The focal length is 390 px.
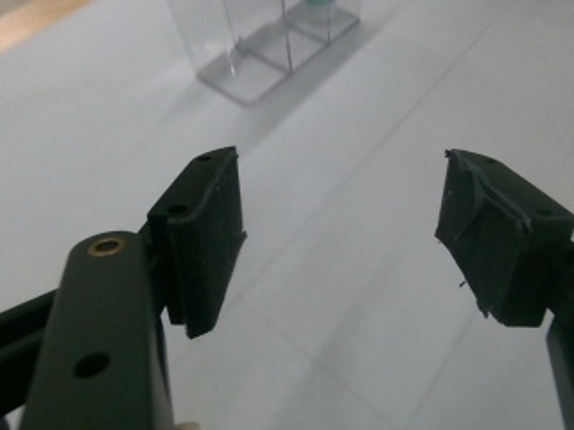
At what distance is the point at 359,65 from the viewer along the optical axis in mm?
270

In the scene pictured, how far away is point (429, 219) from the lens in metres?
0.20

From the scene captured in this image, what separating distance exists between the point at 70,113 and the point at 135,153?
70 millimetres

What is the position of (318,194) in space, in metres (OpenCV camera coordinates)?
(0.018, -0.011, 0.217)

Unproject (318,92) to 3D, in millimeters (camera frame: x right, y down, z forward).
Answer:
(21, -82, 260)

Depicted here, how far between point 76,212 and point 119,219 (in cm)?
2.8

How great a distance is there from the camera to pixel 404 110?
24.2cm

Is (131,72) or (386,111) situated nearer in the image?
(386,111)

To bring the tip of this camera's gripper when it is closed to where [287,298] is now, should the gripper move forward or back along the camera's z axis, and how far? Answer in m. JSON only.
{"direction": "forward", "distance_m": 0.079}

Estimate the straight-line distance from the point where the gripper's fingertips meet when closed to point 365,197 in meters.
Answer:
0.11

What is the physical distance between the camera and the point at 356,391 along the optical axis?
0.526 feet

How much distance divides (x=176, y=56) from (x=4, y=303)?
7.96 inches

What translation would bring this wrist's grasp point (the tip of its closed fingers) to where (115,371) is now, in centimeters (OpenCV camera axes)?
(-3.6, 2.6, -5.3)

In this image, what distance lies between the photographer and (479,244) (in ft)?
0.30

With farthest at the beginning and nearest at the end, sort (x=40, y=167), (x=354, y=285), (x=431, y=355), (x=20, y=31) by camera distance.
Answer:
(x=20, y=31) > (x=40, y=167) > (x=354, y=285) > (x=431, y=355)

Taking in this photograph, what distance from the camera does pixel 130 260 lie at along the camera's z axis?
0.07m

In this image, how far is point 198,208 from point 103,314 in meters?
0.03

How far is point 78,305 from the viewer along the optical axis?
0.07 metres

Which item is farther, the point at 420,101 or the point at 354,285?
the point at 420,101

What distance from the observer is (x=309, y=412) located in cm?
15.8

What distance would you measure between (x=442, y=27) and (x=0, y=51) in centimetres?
37.8

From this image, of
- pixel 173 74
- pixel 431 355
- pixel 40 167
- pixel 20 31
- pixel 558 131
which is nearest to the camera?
pixel 431 355

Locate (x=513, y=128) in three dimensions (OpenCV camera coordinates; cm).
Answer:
(13.7, -5.3, 22.5)

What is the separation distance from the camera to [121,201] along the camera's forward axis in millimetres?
231

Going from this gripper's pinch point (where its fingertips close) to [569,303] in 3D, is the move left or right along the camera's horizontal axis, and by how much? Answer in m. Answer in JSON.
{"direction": "right", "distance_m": 0.042}

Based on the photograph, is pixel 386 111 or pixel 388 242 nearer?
pixel 388 242

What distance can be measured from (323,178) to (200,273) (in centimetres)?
14.7
